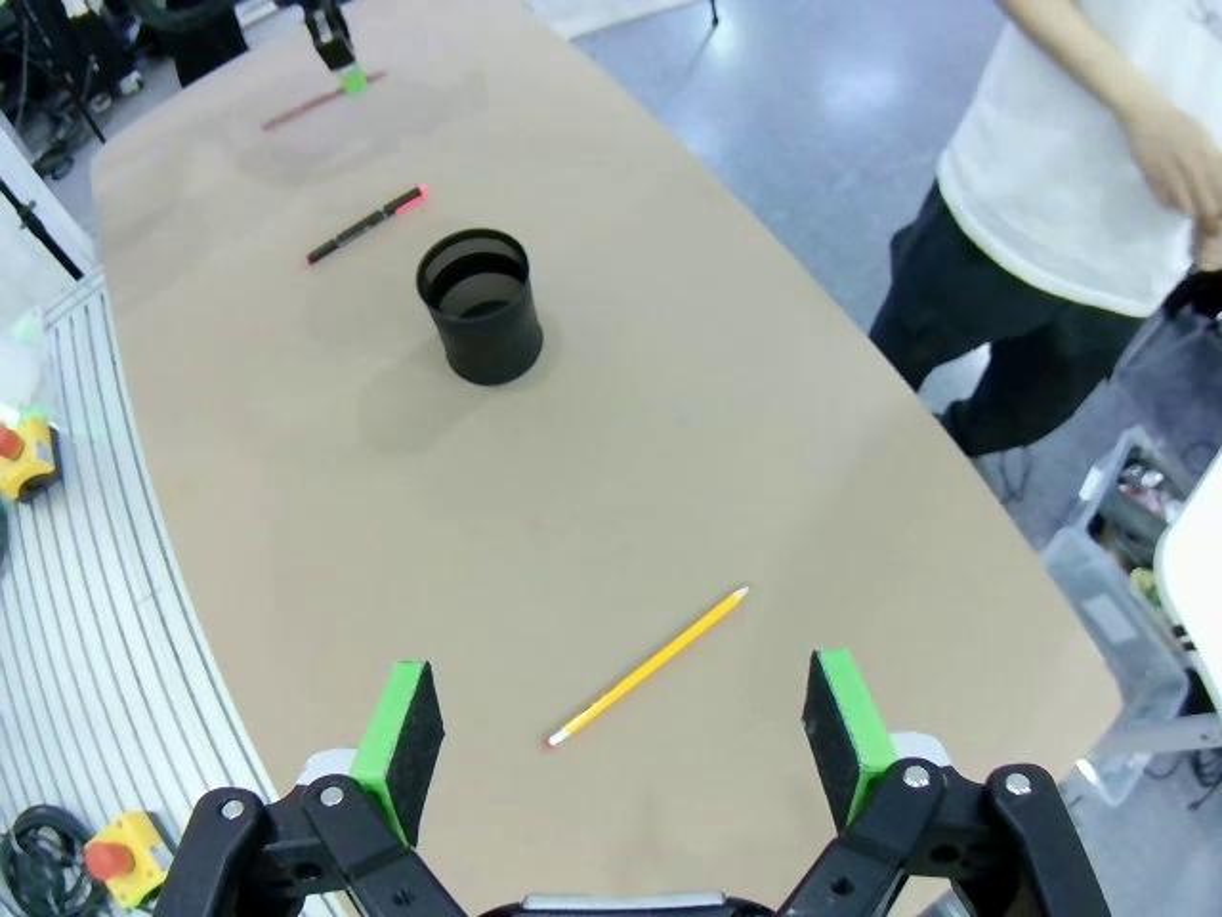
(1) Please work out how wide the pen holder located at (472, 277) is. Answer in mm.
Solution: That'd be about 69 millimeters.
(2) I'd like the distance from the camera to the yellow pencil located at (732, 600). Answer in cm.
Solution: It's roughly 48.5 centimeters from the lens.
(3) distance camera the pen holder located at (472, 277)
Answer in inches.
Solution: Estimated at 20.7 inches.
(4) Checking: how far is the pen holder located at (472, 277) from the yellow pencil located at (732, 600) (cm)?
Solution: Around 31.7 centimeters.
